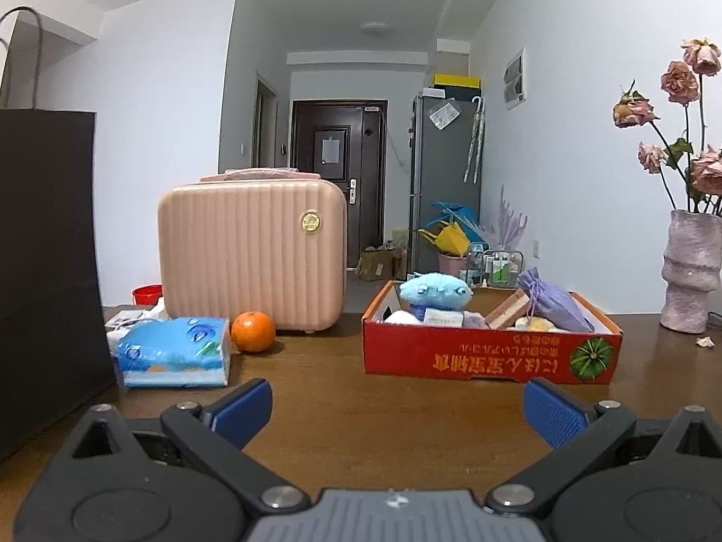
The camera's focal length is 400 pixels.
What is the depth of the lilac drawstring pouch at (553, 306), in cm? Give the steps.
Physical size ≈ 4.9 cm
Edges: (545, 318), (566, 290)
Apparent size = √((566 - 545)² + (318 - 290)²) = 35 px
Depth = focal length × physical size / apparent size = 400 × 4.9 / 35 = 56.0 cm
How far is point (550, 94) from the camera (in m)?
1.718
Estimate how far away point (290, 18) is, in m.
3.060
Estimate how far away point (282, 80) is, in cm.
394.4
